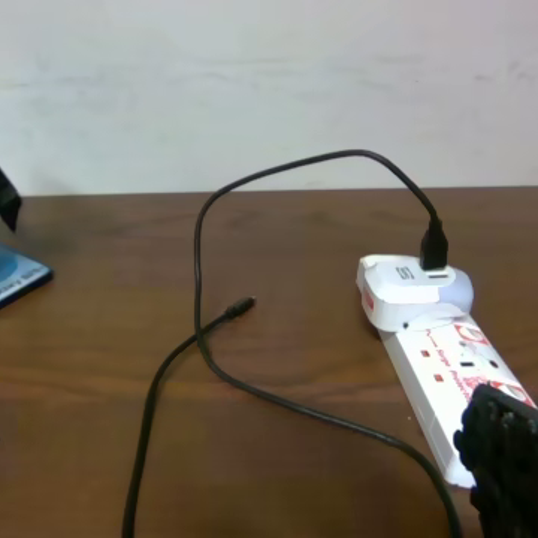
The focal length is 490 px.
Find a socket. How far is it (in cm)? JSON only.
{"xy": [449, 351], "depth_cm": 31.2}
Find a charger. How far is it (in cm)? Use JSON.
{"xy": [417, 292], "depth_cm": 32.7}
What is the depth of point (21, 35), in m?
0.524
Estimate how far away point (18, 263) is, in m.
0.452
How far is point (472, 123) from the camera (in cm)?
55.8
